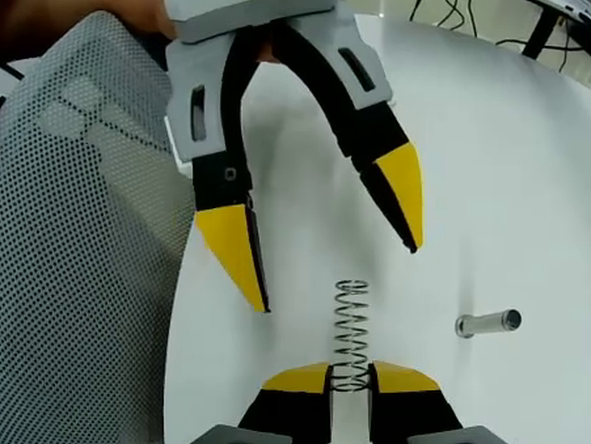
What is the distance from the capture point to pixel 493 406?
0.405 ft

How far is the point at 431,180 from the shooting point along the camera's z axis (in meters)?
0.201

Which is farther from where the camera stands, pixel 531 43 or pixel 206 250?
pixel 531 43

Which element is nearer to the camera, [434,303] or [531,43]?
[434,303]

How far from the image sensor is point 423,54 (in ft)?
0.911

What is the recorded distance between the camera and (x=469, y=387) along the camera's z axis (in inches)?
5.28

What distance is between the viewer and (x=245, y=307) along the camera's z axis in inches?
7.04

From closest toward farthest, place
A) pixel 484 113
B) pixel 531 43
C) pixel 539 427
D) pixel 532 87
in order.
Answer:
pixel 539 427
pixel 484 113
pixel 532 87
pixel 531 43

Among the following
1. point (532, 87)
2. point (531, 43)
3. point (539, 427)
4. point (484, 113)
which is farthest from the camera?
point (531, 43)

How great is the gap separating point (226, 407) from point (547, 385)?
243 mm

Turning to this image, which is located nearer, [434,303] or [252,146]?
[434,303]

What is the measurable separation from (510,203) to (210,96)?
0.234m

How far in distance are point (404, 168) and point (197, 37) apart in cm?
10.9

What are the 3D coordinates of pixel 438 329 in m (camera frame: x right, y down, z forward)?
(0.092, 0.071, 0.155)

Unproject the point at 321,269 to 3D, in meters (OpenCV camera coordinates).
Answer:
(0.017, 0.031, 0.183)

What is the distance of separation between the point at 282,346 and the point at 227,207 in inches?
4.06

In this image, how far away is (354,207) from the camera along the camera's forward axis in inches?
7.81

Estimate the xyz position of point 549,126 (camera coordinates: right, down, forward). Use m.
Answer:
(0.301, -0.129, 0.217)

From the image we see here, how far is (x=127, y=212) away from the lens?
19.4cm

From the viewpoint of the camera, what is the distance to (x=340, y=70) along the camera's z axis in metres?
0.106

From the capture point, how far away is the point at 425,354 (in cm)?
15.0

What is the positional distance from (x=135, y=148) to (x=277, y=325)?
0.576 feet

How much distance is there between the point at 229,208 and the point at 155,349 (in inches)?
6.87
